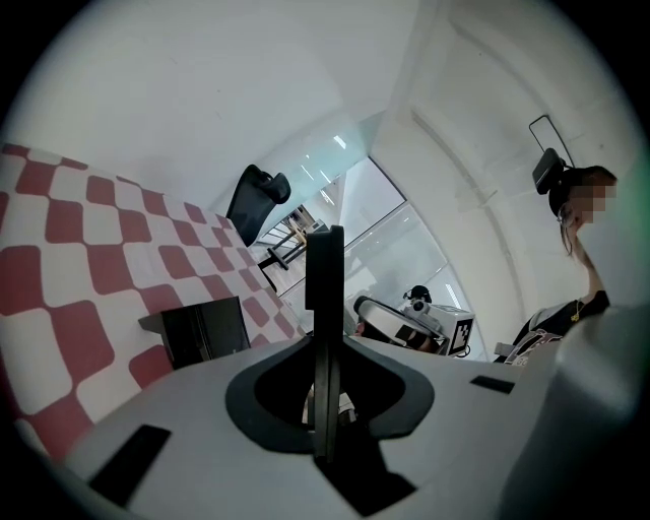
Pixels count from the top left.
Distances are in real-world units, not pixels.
The straight-line distance between the spot at (321, 124) and the spot at (368, 265) is 1.66 meters.
Of the spot at (321, 124) and the spot at (243, 248), the one sitting further away is the spot at (321, 124).
The spot at (368, 265) sits 2.00 meters from the camera.
A string stretched from the spot at (448, 199) to the spot at (243, 248) would measure 2.51 meters.
From the lens, the spot at (448, 199) is about 1.72 meters away.
The spot at (367, 220) lies at roughly 2.42 meters from the camera.
Between the spot at (191, 218) and the spot at (367, 220), the distance is 2.41 meters.
